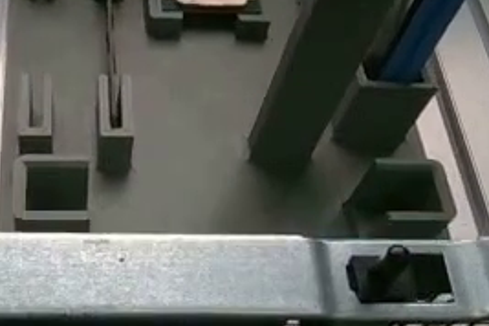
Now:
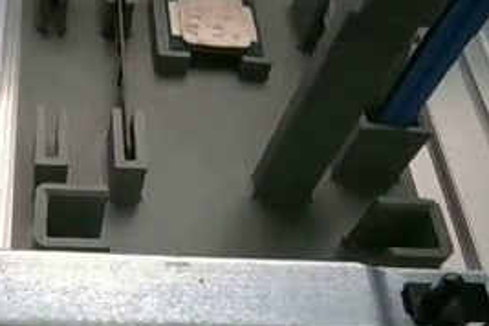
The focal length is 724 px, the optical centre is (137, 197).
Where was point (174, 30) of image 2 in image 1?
out of view
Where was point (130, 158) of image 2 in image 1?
[116, 126]
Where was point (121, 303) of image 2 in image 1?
[34, 286]
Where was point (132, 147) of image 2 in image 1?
[118, 114]
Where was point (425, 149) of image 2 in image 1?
[434, 105]
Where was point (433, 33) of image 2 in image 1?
out of view
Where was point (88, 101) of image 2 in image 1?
[79, 68]
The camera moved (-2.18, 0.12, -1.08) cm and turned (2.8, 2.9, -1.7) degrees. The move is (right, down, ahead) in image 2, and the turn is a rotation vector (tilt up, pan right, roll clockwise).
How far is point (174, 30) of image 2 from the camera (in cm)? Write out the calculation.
In image 1: out of view, so can't triangulate
Depth by eye ~ 41.1 cm
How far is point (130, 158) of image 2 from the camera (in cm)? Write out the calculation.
In image 1: (116, 126)
Lens distortion: small
With the camera's turn undone = (116, 126) rotated by (-2.8, -2.9, 1.7) degrees = (81, 160)
Parallax in x = 81 - 130 = -49 px
Pixels from centre = 81 - 137 = -56 px
Depth = (focal length * move right - pixels from centre * move ahead) / parallax = (724 * (-2.18) - (-56) * (-1.08)) / (-49) = (-1578.32 - 60.48) / (-49) = -1638.8 / (-49) = 33.4 cm
